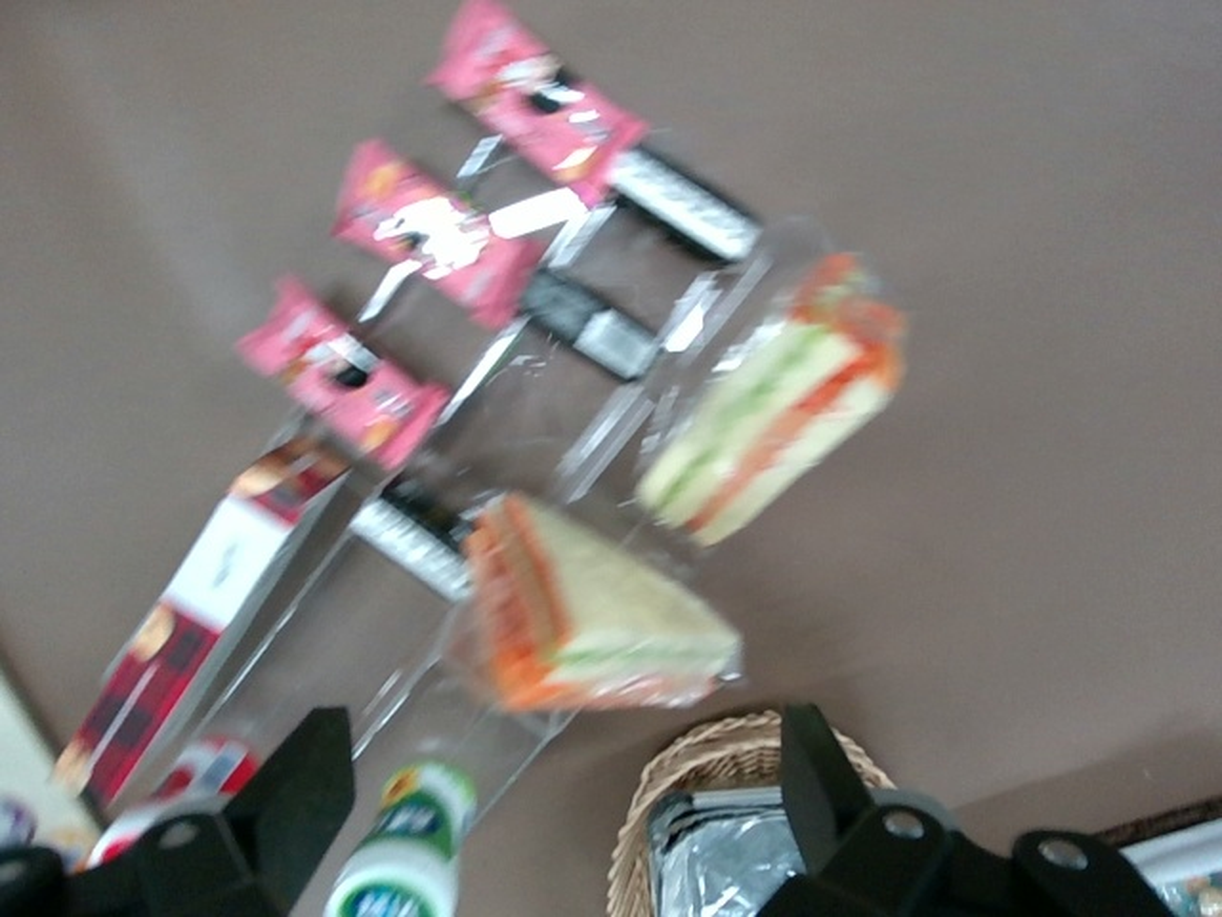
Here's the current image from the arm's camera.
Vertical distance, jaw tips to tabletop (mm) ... 368
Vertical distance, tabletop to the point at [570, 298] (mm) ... 142
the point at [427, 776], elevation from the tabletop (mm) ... 163
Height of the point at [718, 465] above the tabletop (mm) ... 197
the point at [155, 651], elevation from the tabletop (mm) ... 112
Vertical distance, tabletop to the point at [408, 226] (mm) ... 66
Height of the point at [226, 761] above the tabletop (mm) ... 106
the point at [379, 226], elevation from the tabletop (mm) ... 66
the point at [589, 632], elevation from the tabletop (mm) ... 256
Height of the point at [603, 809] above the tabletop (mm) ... 0
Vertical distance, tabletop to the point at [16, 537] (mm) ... 0
